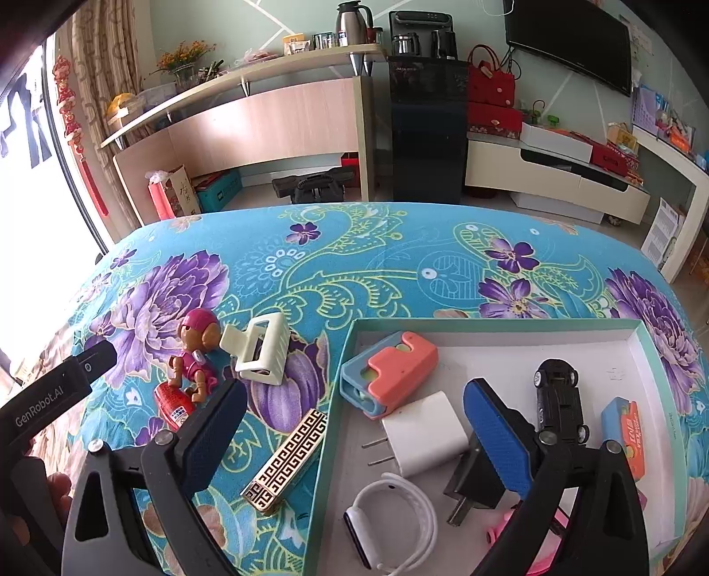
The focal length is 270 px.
Quick one: the TV stand at 553,176 or the black toy car at 558,398, which is farther out from the camera? Tell me briefly. The TV stand is further.
Does the black plug at 474,482 or the white wristband at 390,513 sit farther from the camera? Tell me briefly. The white wristband lies farther out.
Say the depth of the pink-and-blue case at 390,373. Tell me briefly. I'd estimate 156 mm.
Give me the depth of the teal tray at 488,325. Tell me briefly. It's roughly 185 mm from the lens.
What is the Euclidean distance between the TV stand at 553,176 and the pink-and-blue case at 390,373? Tell me briefly. It's about 1390 mm.
Find the distance between the white charger at 424,434 and the camera. Tell me briefly. Approximately 136 mm.
